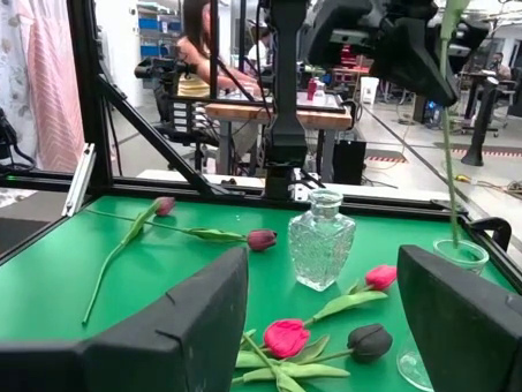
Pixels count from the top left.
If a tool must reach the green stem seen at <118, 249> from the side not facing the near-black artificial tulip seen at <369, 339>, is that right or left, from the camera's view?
left
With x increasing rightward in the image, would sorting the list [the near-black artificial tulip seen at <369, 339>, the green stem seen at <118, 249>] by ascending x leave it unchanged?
no
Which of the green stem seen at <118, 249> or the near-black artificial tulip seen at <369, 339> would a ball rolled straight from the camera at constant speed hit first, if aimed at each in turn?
the near-black artificial tulip
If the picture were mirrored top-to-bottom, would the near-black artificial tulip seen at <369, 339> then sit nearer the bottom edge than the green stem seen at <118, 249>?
no
